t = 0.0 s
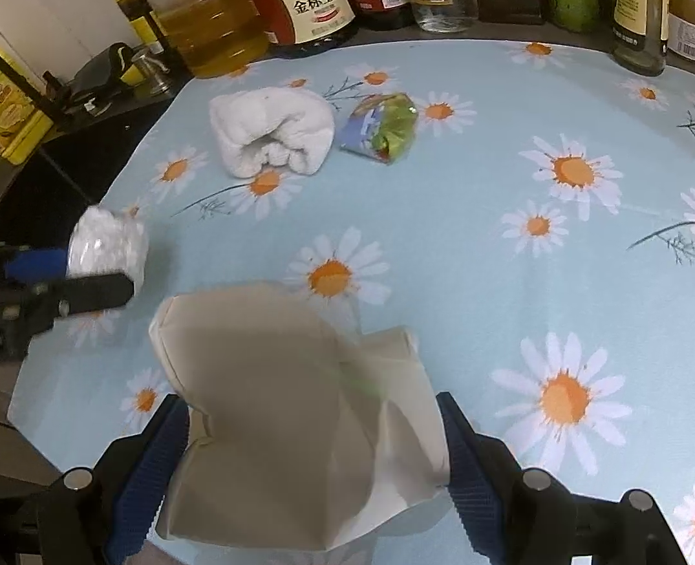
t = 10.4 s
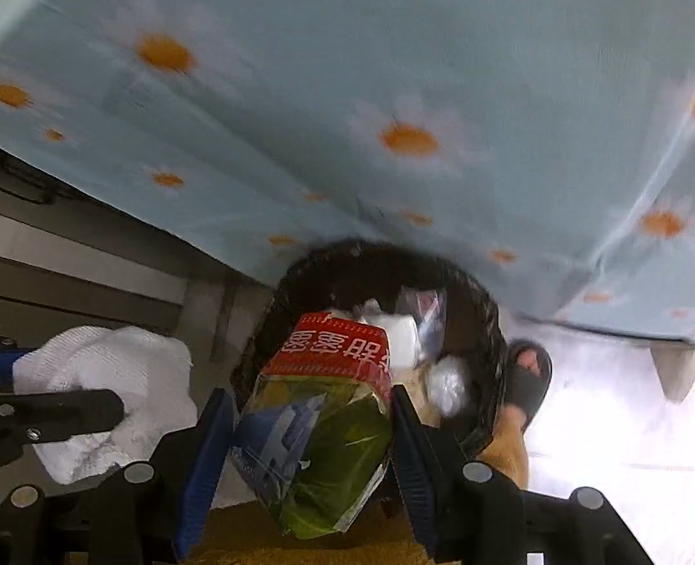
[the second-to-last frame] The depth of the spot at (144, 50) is 38.9 cm.
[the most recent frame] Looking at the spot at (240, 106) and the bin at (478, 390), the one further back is the bin at (478, 390).
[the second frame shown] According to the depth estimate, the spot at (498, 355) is 32.2 cm from the camera.
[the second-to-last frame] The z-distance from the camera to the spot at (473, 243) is 20.1 cm.
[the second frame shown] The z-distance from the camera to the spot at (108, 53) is 10.8 cm.
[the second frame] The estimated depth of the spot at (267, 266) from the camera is 46.3 cm.
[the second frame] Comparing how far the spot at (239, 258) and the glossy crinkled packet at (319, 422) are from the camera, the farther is the spot at (239, 258).
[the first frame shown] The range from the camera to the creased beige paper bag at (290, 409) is 9.9 cm.
